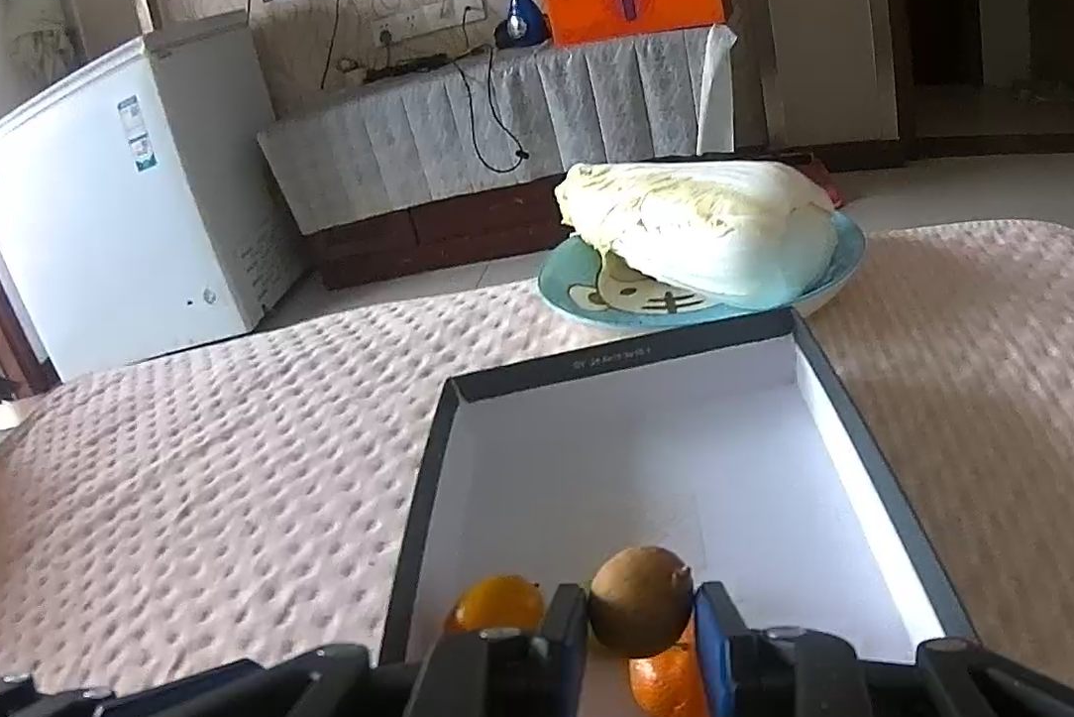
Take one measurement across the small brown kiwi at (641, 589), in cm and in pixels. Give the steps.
Physical span ≈ 2.2 cm
Endpoints: (641, 546), (641, 657)
Span in the image = 657 − 546 = 111 px
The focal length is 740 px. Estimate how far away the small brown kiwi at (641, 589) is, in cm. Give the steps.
Depth = focal length × physical span ÷ span in the image = 740 × 2.2 ÷ 111 = 14.7 cm
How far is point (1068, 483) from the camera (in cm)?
27.2
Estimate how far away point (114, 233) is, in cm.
156.2
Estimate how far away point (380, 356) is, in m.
0.482
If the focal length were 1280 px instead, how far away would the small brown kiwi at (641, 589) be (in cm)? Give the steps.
Depth = focal length × physical span ÷ span in the image = 1280 × 2.2 ÷ 111 = 25.4 cm
